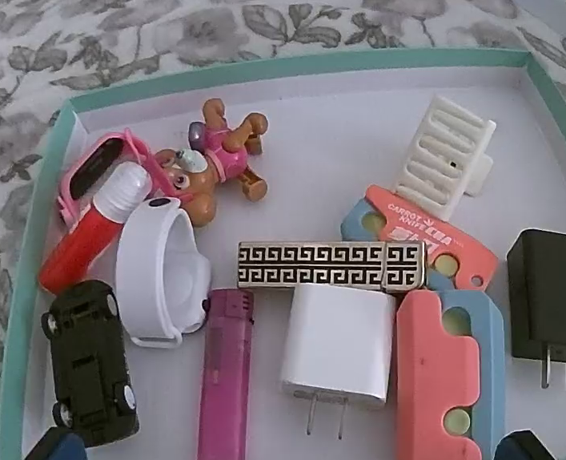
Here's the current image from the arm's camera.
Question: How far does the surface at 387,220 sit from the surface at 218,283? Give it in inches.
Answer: About 3.3 in

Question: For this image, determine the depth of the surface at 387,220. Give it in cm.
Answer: About 21.8 cm

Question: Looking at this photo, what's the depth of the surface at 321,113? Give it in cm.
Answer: About 28.9 cm

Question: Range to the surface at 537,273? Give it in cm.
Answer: About 18.9 cm

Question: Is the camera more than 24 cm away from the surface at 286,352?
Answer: No

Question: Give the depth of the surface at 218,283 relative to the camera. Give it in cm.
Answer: About 23.2 cm

